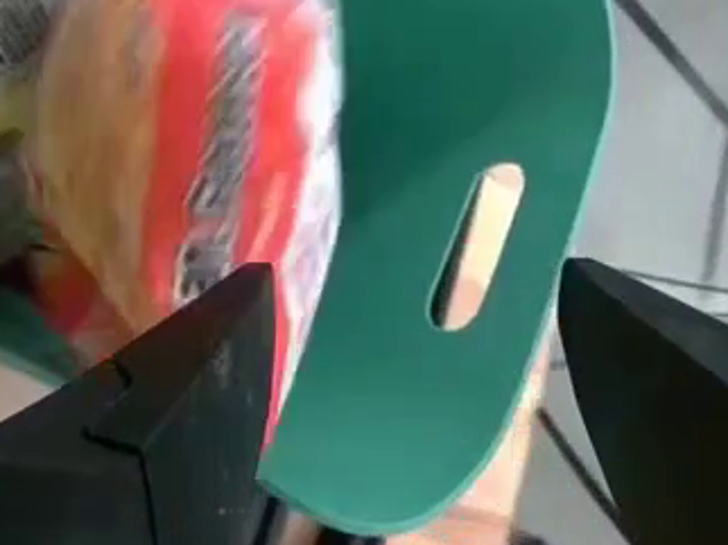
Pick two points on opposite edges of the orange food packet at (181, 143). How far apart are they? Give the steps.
True size ≈ 6.7 cm
Opposite edges: (31, 97), (338, 192)
Size in the image = √((338 - 31)² + (192 - 97)²) = 321 px
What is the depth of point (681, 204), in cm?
229.1
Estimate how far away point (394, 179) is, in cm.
27.6
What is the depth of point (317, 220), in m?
0.14
